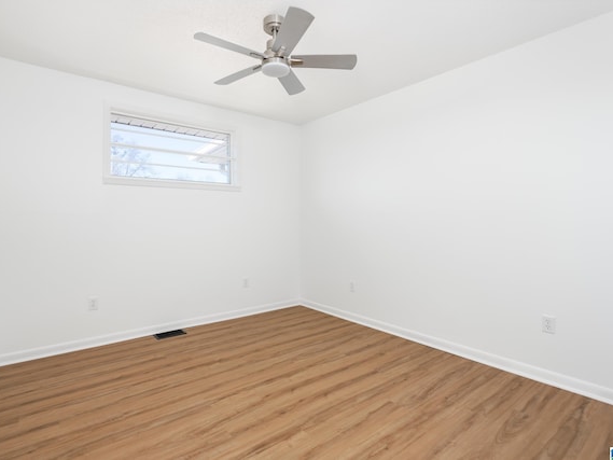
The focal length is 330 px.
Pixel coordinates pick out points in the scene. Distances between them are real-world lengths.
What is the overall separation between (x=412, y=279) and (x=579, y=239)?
1366mm

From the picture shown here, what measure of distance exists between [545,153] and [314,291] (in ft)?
9.68

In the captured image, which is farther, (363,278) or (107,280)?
(363,278)

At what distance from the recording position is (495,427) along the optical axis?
1.89 meters

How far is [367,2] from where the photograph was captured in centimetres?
202

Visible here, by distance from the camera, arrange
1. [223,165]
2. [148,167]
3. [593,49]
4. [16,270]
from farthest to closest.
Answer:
[223,165] > [148,167] > [16,270] > [593,49]

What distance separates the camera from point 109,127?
3.13 metres

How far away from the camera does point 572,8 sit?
83.2 inches

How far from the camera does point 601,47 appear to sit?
2.20 metres

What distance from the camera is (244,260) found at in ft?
13.5

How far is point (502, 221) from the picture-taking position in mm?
2663

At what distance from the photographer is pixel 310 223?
450cm

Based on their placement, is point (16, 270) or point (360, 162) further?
point (360, 162)

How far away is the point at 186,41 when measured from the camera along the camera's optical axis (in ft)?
7.95

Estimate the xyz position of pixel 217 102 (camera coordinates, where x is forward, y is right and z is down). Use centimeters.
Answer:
(372, -102, -144)

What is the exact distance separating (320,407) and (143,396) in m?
1.18

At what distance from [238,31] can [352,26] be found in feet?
2.58

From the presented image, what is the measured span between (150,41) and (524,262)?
3258 millimetres

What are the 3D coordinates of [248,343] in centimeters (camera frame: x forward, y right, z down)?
(317, -56, 109)

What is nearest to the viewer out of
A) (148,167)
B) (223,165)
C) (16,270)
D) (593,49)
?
(593,49)

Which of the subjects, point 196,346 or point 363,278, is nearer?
point 196,346

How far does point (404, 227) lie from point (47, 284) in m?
3.33

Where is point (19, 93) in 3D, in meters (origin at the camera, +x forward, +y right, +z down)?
(2.71, -2.40, -1.15)
